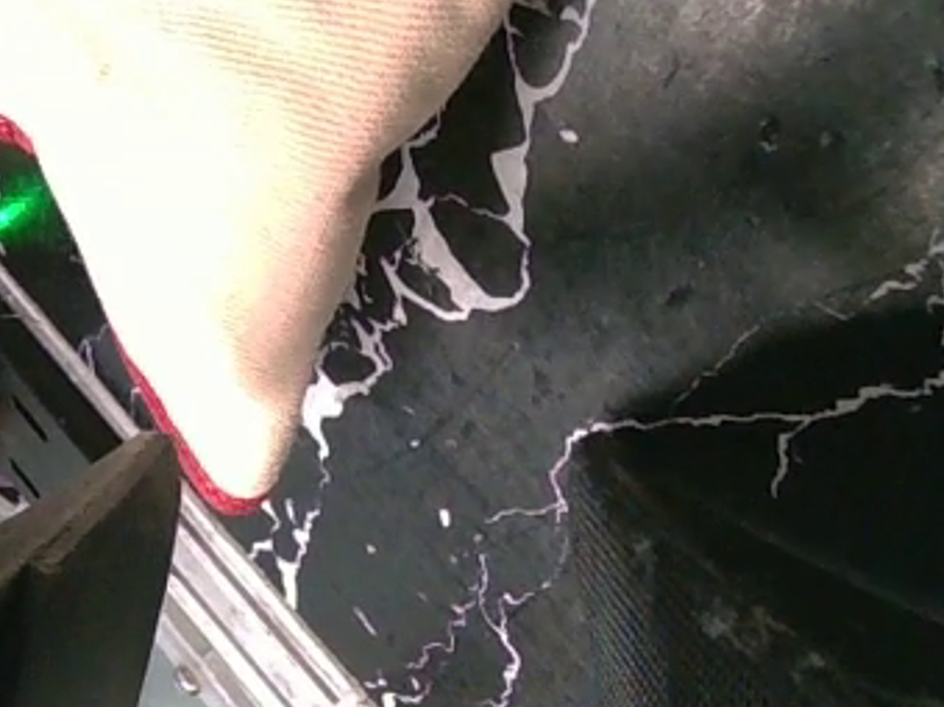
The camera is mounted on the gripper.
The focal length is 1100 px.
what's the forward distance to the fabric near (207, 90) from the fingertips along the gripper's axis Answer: Still 1.0 in.
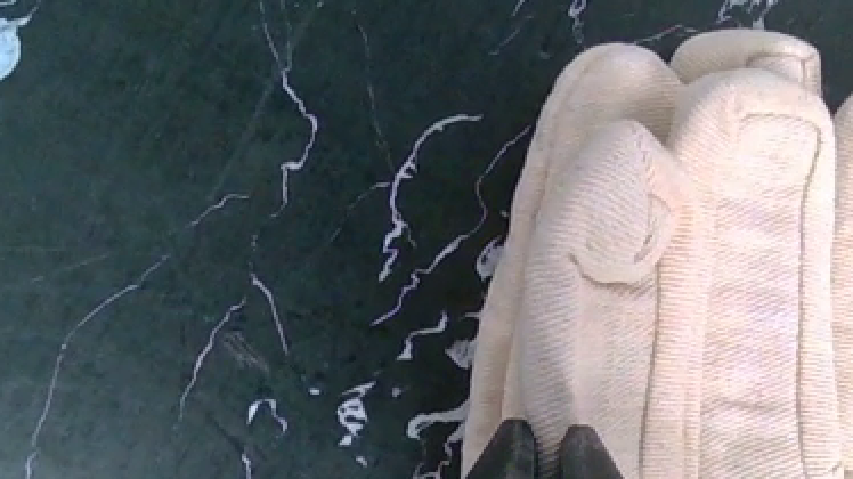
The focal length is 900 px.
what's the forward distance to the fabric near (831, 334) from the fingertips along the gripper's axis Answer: Still 1.2 in.
